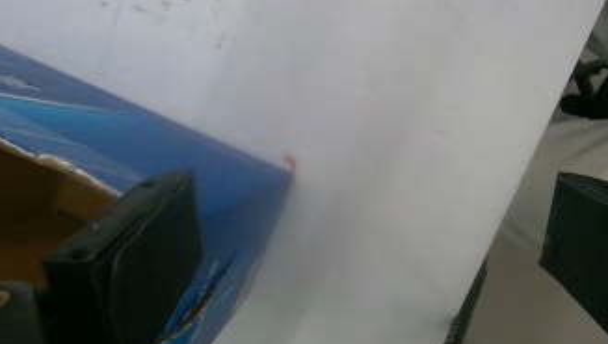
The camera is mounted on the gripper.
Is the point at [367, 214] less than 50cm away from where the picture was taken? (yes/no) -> yes
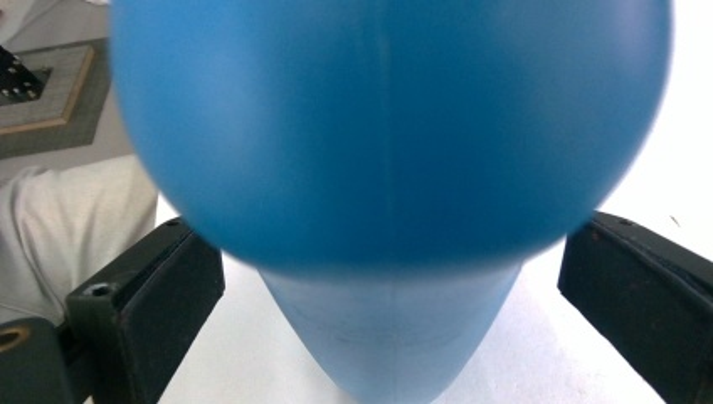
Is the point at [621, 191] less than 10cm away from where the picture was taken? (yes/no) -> no
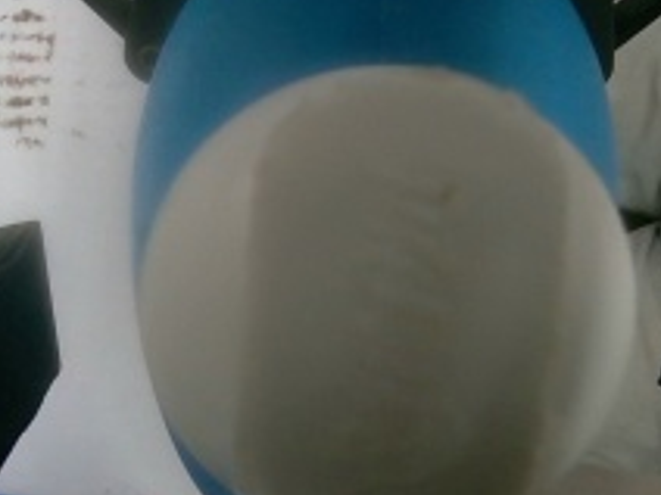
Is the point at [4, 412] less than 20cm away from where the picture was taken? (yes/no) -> yes
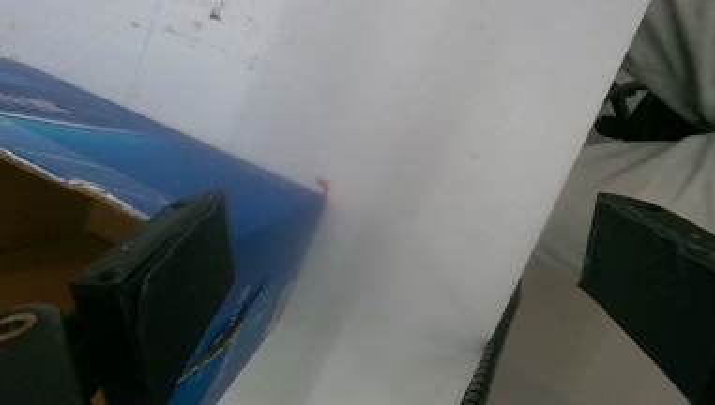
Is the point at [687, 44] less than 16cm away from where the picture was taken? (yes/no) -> no
